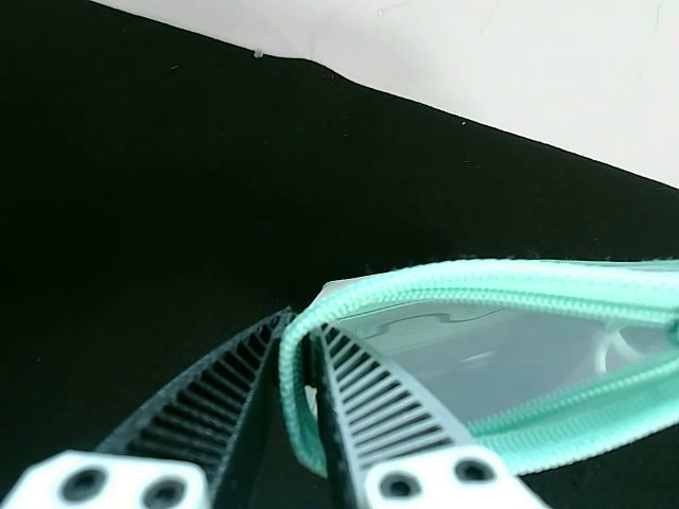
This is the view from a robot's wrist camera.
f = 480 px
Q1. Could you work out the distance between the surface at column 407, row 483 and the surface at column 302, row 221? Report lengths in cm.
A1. 22.3 centimeters

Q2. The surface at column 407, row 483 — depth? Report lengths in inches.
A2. 2.9 inches

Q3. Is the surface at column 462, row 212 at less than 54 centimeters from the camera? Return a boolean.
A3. true

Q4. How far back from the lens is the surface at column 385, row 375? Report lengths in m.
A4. 0.104 meters

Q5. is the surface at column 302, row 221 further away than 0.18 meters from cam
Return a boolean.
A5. true

